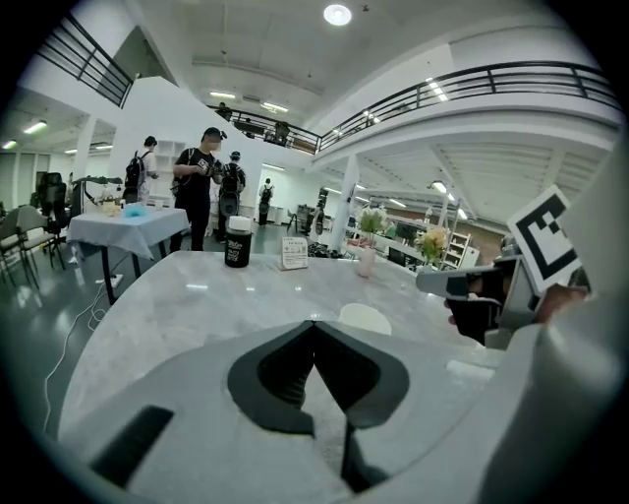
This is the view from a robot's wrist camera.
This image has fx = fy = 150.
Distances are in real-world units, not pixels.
> Distance between the spot at x=205, y=323 and the spot at x=308, y=152 please
No need to be exact. Reply in plain English.
The real-world distance between the spot at x=205, y=323 and the spot at x=308, y=152 is approximately 222 inches.
> ok so the spot at x=205, y=323 and the spot at x=413, y=149, which one is further away from the camera in this shot
Reply in plain English.
Between the spot at x=205, y=323 and the spot at x=413, y=149, the one lying at greater depth is the spot at x=413, y=149.
> Relative to the spot at x=202, y=324, how far back does the spot at x=289, y=139 sit? No need to be exact. Reply in plain English.
Along the optical axis, the spot at x=289, y=139 is offset behind the spot at x=202, y=324 by 165 inches.
> Of the spot at x=237, y=327 and the spot at x=418, y=311, is the latter farther from the camera? True or false?
true
> Find the distance between the spot at x=308, y=152 and the camera. No need to be exact. Reply in plain English.
The spot at x=308, y=152 has a depth from the camera of 184 inches.
